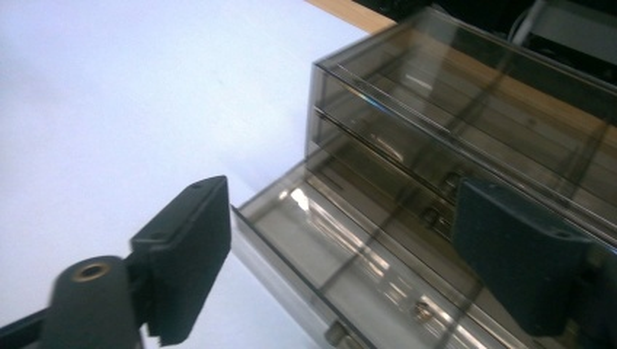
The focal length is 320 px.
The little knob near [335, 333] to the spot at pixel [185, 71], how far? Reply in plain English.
In the real scene, the little knob near [335, 333] and the spot at pixel [185, 71] are separated by 30.3 centimeters, point to point.
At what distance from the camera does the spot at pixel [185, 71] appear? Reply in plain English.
From the lens, the spot at pixel [185, 71] is about 34.5 centimeters away.
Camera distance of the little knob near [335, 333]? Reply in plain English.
The camera sees the little knob near [335, 333] at a depth of 17.5 centimeters.
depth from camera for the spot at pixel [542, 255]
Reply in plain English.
The spot at pixel [542, 255] has a depth from the camera of 6.6 centimeters.
